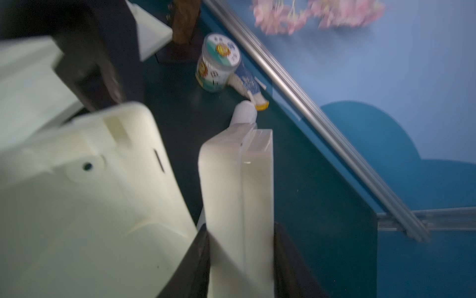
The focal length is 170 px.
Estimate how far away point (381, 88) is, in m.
0.371
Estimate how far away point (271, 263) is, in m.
0.079
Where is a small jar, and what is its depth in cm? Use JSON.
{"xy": [220, 58], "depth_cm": 34.2}
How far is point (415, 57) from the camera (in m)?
0.319
